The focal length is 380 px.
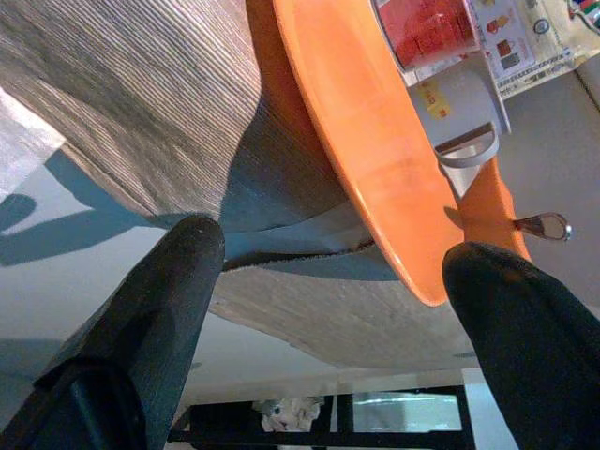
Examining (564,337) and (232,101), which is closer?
(564,337)

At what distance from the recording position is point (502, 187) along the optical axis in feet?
1.075

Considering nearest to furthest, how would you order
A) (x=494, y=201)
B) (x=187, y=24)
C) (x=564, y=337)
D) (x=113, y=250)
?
(x=564, y=337) → (x=187, y=24) → (x=113, y=250) → (x=494, y=201)

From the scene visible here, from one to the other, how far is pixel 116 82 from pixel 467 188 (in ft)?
1.054

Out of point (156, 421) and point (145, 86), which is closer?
point (156, 421)

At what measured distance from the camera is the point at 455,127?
13.25 inches

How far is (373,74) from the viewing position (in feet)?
0.674

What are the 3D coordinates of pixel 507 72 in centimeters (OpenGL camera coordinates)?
(25.9, 19.3, -48.2)

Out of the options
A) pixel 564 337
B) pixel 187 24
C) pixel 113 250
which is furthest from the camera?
pixel 113 250

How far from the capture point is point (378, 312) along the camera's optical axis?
0.296 metres

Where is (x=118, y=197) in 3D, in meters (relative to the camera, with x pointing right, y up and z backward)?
(-0.072, 0.010, -0.149)

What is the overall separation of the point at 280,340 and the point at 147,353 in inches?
13.62

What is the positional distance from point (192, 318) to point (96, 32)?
0.222 ft

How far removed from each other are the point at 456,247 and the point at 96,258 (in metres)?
0.232

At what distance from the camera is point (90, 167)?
0.133 metres

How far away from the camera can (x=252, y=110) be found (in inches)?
4.27

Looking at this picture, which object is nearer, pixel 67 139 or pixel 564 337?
pixel 564 337

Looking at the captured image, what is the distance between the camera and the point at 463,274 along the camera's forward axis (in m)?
0.095

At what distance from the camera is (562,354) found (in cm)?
6.5

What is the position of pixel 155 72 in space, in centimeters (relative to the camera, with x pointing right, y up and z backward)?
(-3.7, 3.8, -9.5)

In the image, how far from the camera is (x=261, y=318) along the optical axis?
0.334m

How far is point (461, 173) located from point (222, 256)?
305mm

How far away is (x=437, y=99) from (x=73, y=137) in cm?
30.2
